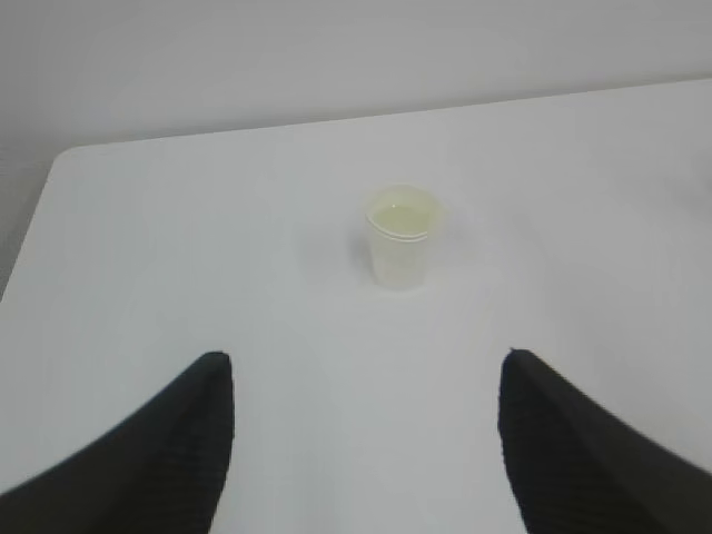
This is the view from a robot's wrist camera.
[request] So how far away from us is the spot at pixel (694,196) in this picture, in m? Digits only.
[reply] 0.617
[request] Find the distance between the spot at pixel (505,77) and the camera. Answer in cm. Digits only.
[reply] 77.3
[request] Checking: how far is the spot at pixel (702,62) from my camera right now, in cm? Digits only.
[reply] 81.6
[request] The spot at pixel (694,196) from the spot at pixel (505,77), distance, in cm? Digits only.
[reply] 29.3
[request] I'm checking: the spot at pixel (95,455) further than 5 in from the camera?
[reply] No.
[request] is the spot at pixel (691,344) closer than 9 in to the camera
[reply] No.
